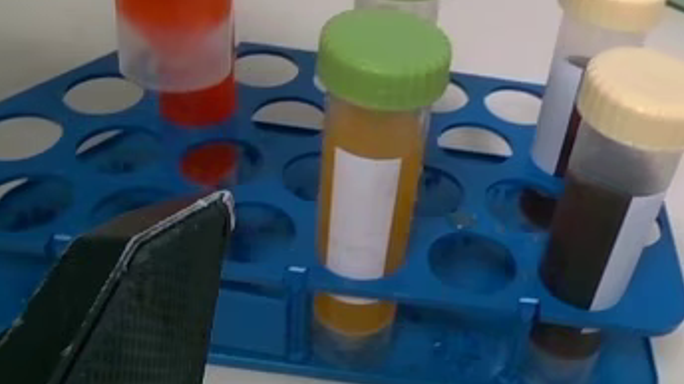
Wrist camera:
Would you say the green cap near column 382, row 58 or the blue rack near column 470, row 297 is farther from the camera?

blue rack

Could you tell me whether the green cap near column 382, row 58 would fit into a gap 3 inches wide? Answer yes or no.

Yes

